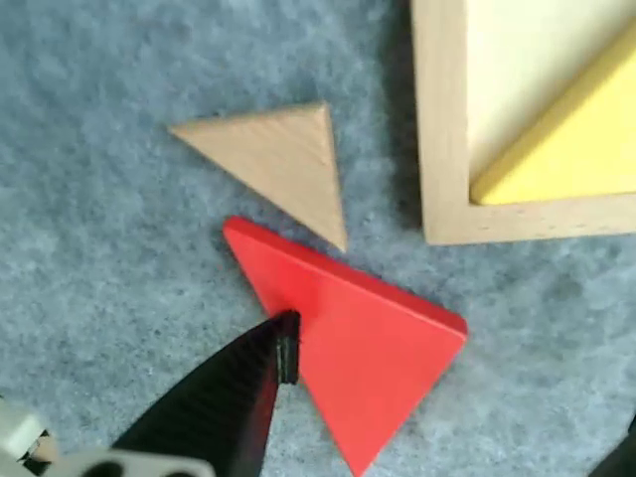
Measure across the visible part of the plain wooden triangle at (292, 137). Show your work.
Real size ≈ 2.4 cm
Edges: (255, 191), (317, 102)
Size in pixels = √((317 − 255)² + (191 − 102)²) = 108 px
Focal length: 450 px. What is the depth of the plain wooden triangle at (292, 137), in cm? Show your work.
Distance from the camera = focal length × real size ÷ size in pixels = 450 × 2.4 ÷ 108 = 10.0 cm
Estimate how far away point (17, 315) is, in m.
0.139
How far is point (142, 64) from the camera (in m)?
0.100
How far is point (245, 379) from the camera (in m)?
0.096
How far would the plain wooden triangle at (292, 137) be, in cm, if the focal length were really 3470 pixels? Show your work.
Distance from the camera = focal length × real size ÷ size in pixels = 3470 × 2.4 ÷ 108 = 77.1 cm
